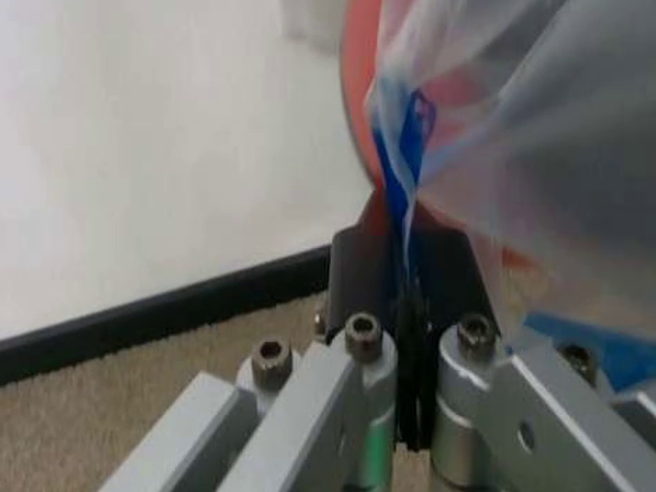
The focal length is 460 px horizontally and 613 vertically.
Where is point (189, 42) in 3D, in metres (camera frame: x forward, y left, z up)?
(0.383, 0.116, 0.129)

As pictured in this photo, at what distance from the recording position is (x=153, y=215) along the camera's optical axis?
46.6 centimetres

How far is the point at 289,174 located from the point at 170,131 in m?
0.116

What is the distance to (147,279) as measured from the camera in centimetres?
50.7

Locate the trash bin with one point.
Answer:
[358,59]

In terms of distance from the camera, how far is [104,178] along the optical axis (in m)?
0.438

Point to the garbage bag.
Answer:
(579, 114)

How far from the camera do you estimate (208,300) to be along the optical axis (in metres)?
0.525

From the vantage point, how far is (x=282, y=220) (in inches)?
19.36

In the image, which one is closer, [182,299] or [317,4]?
[317,4]

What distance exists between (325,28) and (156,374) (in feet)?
1.108

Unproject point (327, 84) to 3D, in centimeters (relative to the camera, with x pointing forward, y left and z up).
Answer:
(41.8, 0.0, 11.3)

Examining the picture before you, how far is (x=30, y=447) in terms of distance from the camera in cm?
49.7

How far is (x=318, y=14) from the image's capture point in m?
0.379

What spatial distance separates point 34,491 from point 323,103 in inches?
15.90

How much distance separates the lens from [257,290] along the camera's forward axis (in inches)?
20.74

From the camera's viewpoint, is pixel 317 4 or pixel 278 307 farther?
pixel 278 307

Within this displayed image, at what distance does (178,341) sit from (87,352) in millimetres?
104
